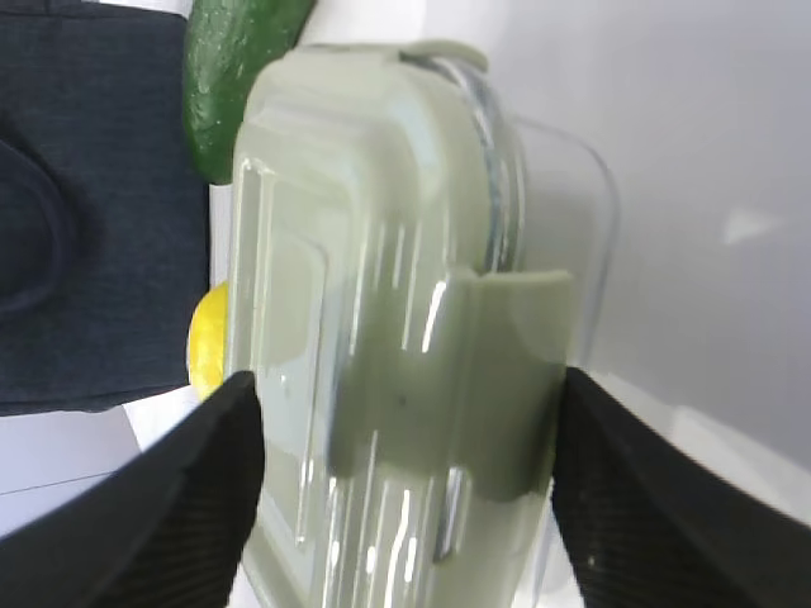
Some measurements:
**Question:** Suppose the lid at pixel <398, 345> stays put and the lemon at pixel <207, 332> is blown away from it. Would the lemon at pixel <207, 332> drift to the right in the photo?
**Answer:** No

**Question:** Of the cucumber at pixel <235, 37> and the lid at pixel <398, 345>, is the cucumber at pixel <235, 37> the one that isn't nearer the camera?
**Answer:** Yes

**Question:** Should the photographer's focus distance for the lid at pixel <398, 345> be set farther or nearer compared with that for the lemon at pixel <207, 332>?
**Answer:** Nearer

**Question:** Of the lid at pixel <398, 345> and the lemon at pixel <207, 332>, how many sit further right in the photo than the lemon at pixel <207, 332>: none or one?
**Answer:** One

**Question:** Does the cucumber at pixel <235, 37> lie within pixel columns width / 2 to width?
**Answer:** No

